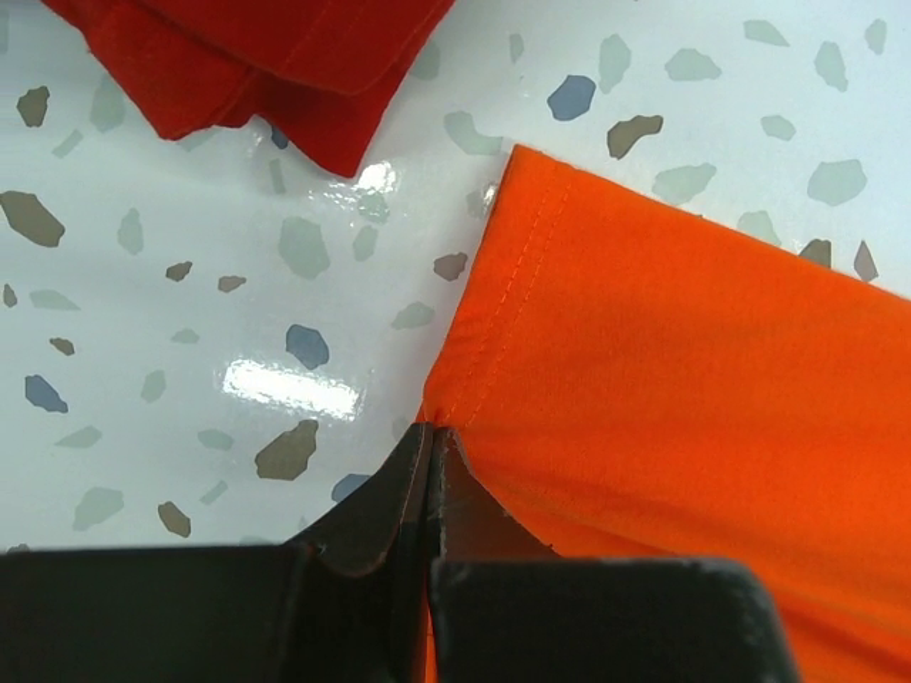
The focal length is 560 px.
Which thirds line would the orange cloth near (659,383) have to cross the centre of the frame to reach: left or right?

Left.

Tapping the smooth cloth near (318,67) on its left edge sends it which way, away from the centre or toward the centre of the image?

Toward the centre.

